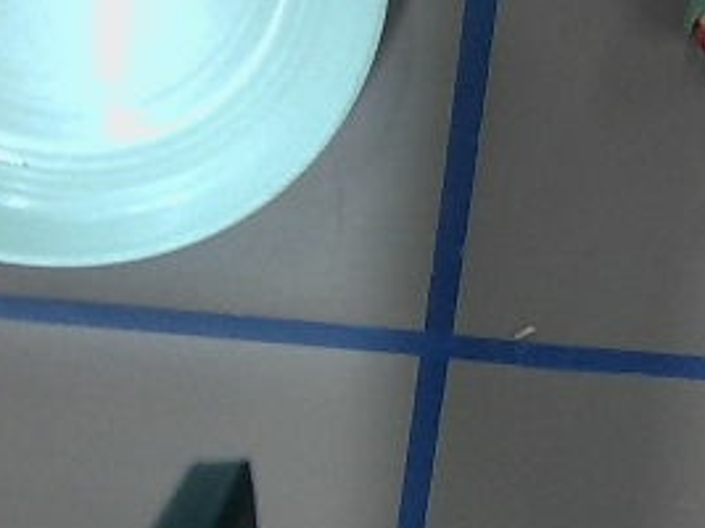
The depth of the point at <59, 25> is 38.0 centimetres.
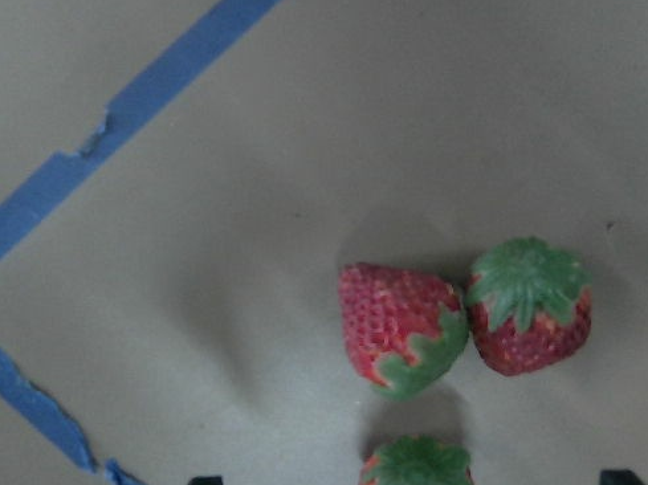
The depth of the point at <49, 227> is 16.6 centimetres.
